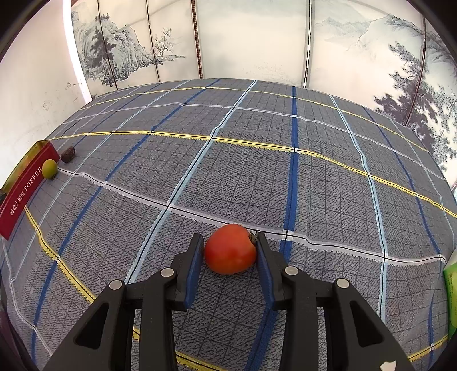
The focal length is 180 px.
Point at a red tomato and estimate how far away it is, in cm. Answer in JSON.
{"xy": [230, 249], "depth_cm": 9.8}
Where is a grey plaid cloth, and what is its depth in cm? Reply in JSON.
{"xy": [257, 143], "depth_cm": 20.6}
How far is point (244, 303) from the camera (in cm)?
9.8
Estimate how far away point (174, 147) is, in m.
0.210
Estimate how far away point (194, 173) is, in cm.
17.7
